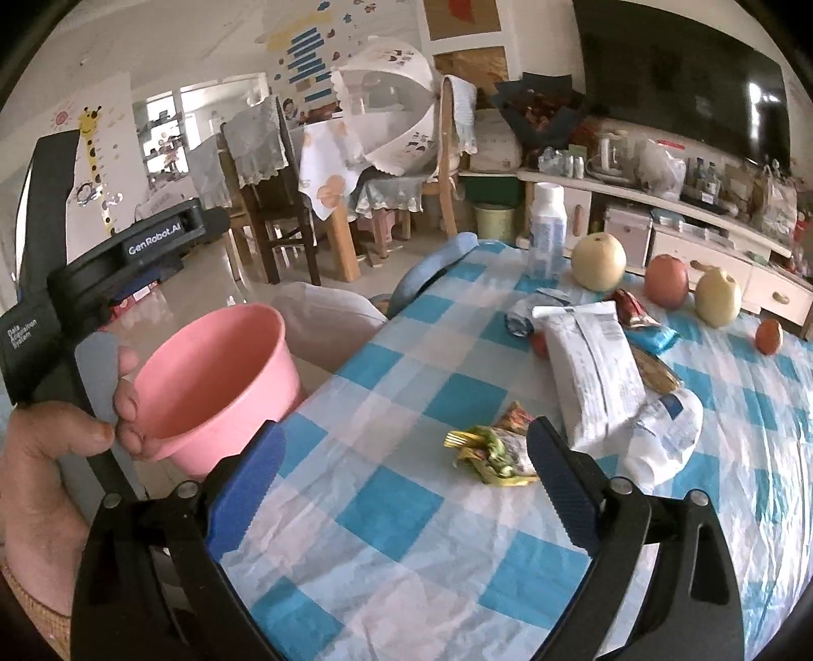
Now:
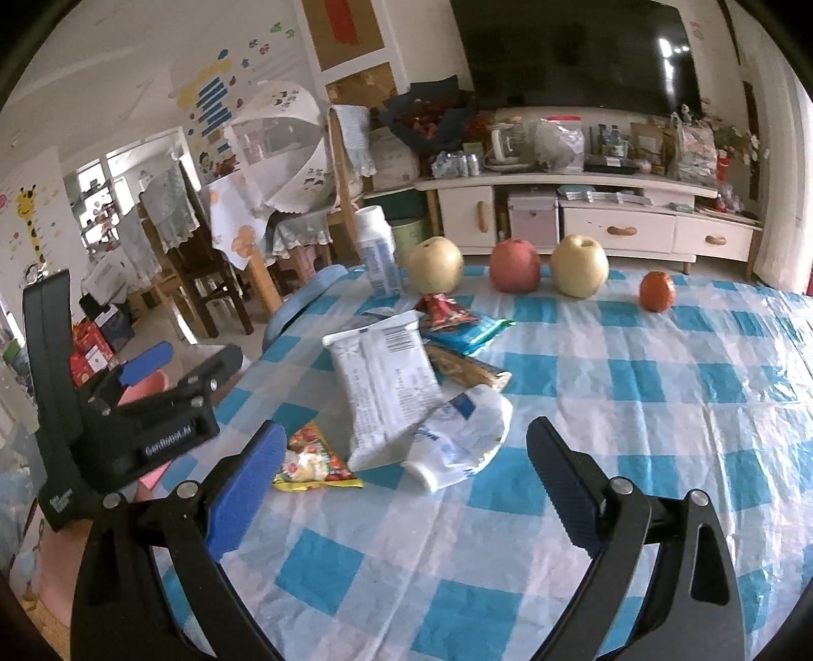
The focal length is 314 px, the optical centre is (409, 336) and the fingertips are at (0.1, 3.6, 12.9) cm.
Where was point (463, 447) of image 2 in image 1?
[673, 446]
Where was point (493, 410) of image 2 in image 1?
[695, 414]
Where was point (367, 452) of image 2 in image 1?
[587, 443]
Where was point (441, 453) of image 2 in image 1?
[662, 449]
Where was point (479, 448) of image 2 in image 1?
[682, 448]
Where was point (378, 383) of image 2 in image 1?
[602, 370]
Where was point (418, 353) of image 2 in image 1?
[626, 346]
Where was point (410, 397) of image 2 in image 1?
[626, 390]
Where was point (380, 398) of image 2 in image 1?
[605, 387]
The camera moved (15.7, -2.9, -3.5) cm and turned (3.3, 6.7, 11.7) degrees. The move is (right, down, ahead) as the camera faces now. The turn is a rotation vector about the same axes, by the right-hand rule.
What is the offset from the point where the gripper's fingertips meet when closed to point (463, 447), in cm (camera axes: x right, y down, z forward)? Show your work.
Match in image 1: (673, 446)
Lens distortion: too large to triangulate
Depth ≈ 22.3 cm
Right of the camera ≈ 4.1 cm
Down from the camera ≈ 8.3 cm
From the fingertips = (right, down, depth) − fingertips = (4.1, 8.3, 22.3) − (0.1, 3.6, 12.9) = (4.0, 4.7, 9.4) cm
Would closing now pinch that exact spot? no
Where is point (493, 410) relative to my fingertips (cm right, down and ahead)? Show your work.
Match in image 1: (695, 414)
Lens distortion: too large to triangulate
Depth ≈ 22.8 cm
Right of the camera ≈ 6.4 cm
Down from the camera ≈ 5.6 cm
From the fingertips = (right, down, depth) − fingertips = (6.4, 5.6, 22.8) − (0.1, 3.6, 12.9) = (6.3, 2.0, 9.9) cm
Would closing now pinch that exact spot? no
